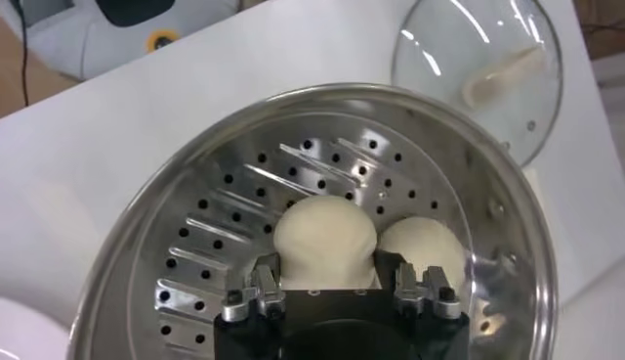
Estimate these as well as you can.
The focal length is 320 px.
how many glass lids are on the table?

just one

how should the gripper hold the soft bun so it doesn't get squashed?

gently, by its sides

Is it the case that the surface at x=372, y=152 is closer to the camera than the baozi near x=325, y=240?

nope

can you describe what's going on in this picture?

a black gripper is reaching into a round metal steamer pot with holes in its base, right up against a pale bun. the pot sits on a white table with a clear glass lid lying behind it. part of some grey and white equipment shows at the top left.

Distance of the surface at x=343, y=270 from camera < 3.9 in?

nope

